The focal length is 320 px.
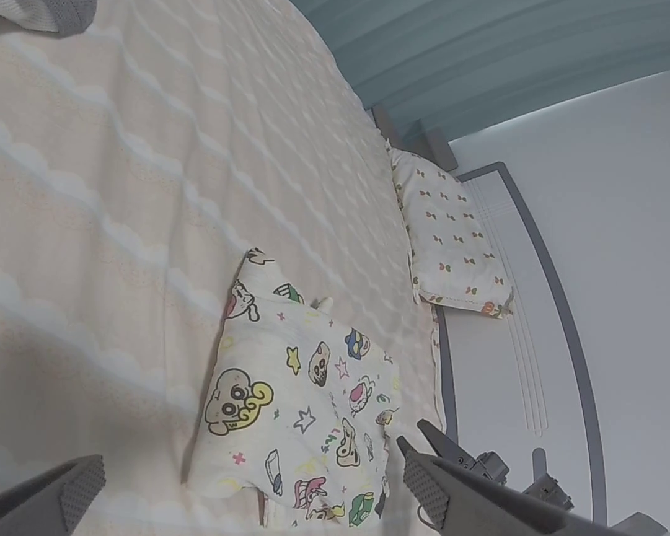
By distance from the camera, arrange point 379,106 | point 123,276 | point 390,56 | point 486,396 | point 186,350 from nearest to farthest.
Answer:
point 123,276
point 186,350
point 486,396
point 390,56
point 379,106

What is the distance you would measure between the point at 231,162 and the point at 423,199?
94.3 cm

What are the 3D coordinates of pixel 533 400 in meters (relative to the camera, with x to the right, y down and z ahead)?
(0.618, 0.374, 0.882)

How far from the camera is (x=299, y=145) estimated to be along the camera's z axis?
0.49 meters

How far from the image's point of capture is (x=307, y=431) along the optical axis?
9.30 inches

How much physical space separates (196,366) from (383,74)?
163.9cm

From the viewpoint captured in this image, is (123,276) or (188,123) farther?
(188,123)

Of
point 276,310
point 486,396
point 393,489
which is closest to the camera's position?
point 276,310

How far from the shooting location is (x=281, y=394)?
0.21 m

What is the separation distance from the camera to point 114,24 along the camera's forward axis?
8.35 inches

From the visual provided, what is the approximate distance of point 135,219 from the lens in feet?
0.62

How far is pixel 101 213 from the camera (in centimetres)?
16.6

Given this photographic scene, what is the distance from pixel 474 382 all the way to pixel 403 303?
0.49 m

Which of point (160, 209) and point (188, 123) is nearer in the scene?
point (160, 209)

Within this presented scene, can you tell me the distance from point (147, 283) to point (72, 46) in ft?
0.68

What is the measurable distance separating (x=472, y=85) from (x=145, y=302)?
5.903 feet

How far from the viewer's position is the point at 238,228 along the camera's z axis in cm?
29.2

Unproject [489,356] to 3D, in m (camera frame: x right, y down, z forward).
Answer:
(0.520, 0.278, 1.030)

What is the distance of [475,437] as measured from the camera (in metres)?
0.90

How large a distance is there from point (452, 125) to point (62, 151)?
1876 millimetres

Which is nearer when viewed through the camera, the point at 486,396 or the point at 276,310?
the point at 276,310

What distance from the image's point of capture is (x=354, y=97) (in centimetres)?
112.4

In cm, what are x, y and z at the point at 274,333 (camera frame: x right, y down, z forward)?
(-4.3, 4.7, 22.9)
